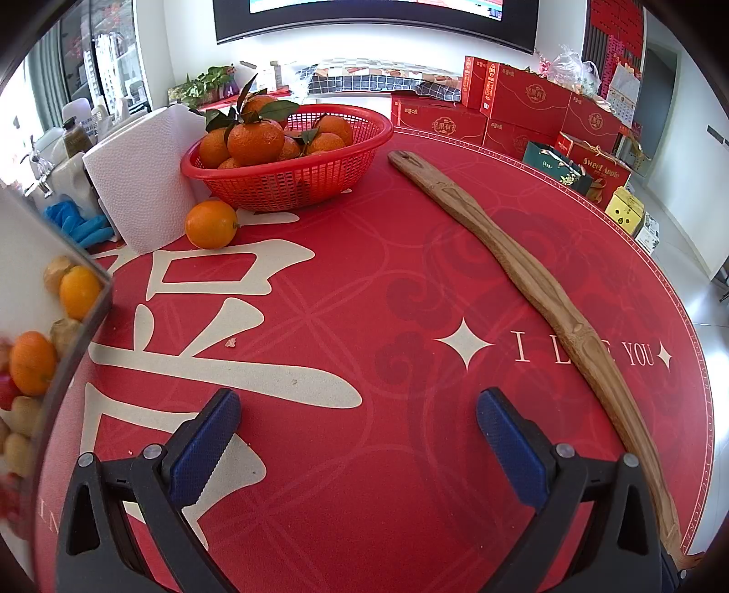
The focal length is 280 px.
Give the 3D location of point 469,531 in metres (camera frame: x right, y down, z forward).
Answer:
(0.044, 0.085, 0.078)

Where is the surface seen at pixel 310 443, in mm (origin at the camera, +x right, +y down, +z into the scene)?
(-19, 52, 102)

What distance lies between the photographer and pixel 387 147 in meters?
0.266

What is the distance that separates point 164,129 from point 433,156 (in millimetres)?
251

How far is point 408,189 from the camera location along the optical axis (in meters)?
0.209

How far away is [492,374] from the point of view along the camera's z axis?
11.8 centimetres

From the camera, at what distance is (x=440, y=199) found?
0.619 ft

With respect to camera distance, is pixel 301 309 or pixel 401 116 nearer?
pixel 301 309

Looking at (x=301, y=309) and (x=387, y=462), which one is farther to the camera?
(x=301, y=309)

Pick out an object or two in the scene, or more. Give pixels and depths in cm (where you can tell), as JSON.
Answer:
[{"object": "box", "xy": [87, 319]}, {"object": "long carved wooden stick", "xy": [538, 292], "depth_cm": 13.6}, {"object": "paper towel roll", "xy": [141, 183], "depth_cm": 13.3}, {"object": "red mesh basket", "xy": [292, 183]}, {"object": "orange", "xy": [33, 363]}]

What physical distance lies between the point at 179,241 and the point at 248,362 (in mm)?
127

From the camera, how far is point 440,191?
0.636 feet

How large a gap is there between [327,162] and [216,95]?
5.949ft

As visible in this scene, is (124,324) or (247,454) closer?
(247,454)

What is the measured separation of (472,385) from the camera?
115mm

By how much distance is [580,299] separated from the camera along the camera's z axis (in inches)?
5.69

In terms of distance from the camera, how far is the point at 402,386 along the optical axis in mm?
116

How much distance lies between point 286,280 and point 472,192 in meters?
0.173
